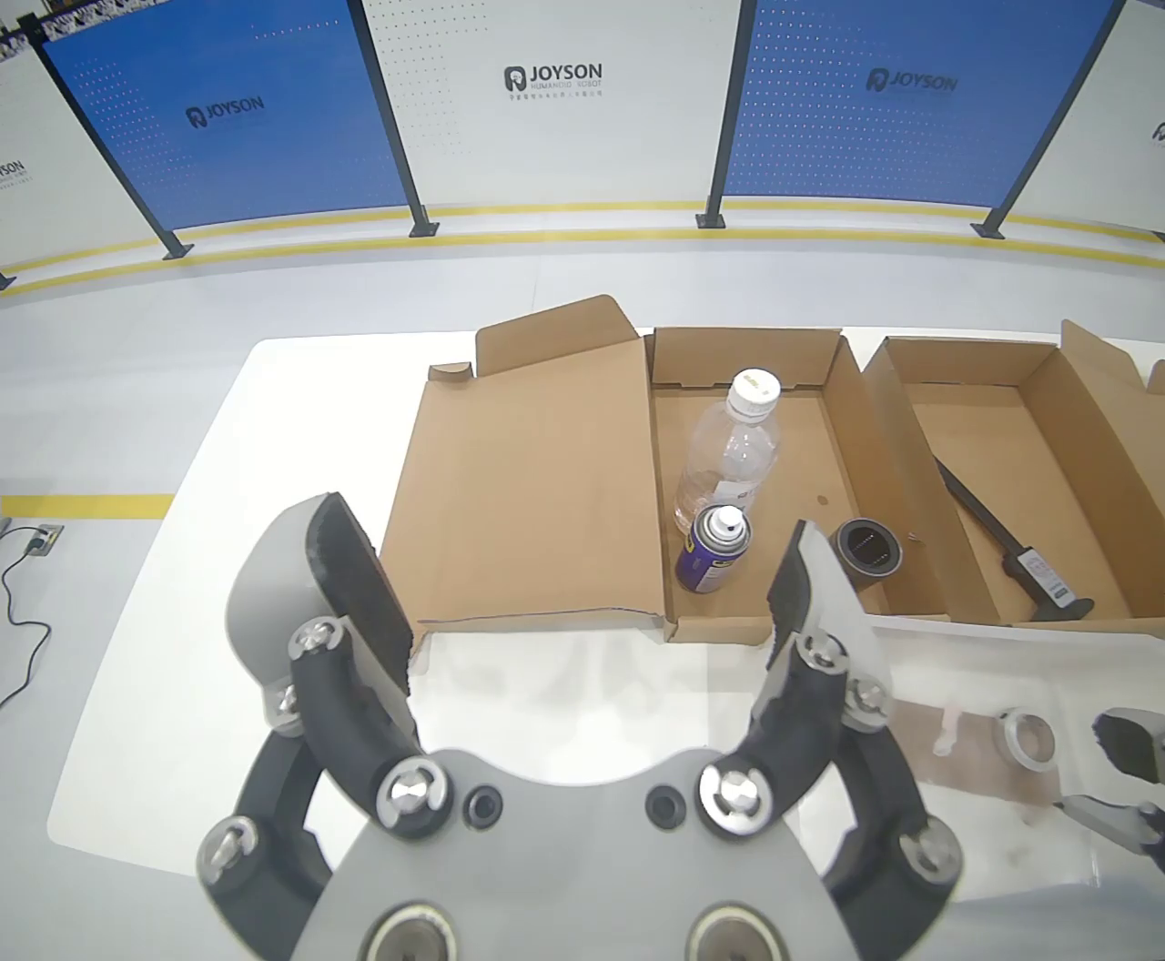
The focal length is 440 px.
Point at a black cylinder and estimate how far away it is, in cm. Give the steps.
Location: (869, 547)
Edges: (853, 518), (883, 579)
Apparent size = sqrt((883 - 853)**2 + (579 - 518)**2) = 68 px
Actual size ~ 5.1 cm
Depth = focal length * actual size / apparent size = 440 * 5.1 / 68 = 33.0 cm
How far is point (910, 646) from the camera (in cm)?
36.4
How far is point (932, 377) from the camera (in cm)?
49.5
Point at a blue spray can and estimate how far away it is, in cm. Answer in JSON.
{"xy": [714, 547], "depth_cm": 31.5}
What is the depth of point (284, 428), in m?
0.520
